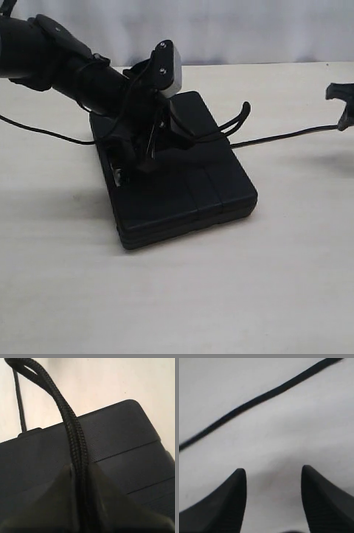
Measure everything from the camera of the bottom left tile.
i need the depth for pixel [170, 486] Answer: 167 mm
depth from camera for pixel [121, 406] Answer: 206 mm
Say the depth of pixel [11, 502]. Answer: 172 mm
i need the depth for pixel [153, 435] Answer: 189 mm
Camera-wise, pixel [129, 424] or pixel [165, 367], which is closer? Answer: Pixel [129, 424]
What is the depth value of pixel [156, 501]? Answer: 164 mm
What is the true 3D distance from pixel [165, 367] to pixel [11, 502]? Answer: 306 mm
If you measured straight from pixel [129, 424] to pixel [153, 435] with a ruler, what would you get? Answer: 28 mm
